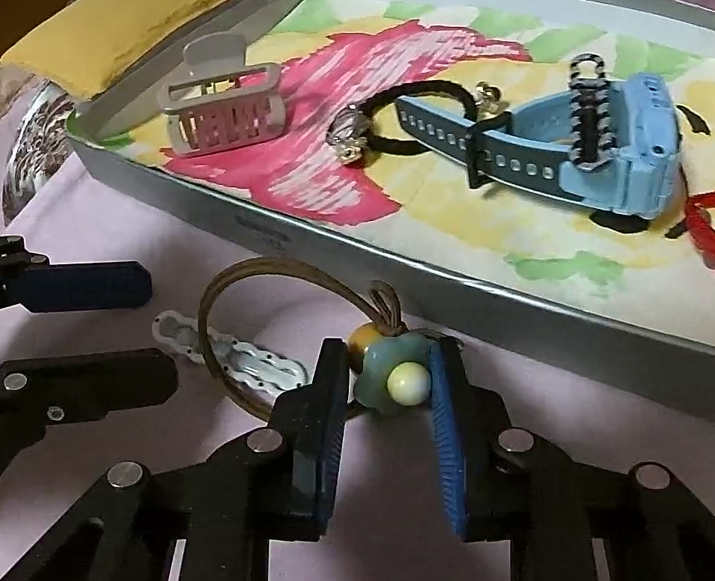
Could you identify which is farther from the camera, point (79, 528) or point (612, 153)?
point (612, 153)

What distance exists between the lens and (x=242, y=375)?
0.466 ft

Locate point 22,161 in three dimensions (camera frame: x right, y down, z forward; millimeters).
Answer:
(-479, -164, 505)

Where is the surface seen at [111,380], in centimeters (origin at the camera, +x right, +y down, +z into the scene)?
(-6.8, 2.7, 11.3)

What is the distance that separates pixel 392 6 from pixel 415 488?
31.9 centimetres

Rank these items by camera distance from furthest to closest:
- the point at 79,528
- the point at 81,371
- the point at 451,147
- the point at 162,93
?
the point at 162,93
the point at 451,147
the point at 81,371
the point at 79,528

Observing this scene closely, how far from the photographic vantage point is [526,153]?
135 mm

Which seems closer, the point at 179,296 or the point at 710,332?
the point at 710,332

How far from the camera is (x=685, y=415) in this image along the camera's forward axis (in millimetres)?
104

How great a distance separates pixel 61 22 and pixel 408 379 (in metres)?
0.72

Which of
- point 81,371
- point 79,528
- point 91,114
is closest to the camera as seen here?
point 79,528

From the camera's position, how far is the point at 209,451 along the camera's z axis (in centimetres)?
13.2

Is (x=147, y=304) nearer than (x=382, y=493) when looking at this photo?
No

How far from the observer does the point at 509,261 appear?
14.0 centimetres

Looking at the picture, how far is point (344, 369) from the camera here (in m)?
0.11

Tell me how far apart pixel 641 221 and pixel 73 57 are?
609 mm

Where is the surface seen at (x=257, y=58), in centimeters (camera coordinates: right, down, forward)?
(-6.9, -15.3, 27.5)

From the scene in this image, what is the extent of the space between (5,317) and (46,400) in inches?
5.22

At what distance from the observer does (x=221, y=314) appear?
6.28 inches

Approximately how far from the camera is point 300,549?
110 mm

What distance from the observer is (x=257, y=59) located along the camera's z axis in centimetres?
27.5

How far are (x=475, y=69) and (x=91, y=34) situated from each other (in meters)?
0.51

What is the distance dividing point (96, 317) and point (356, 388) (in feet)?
0.40
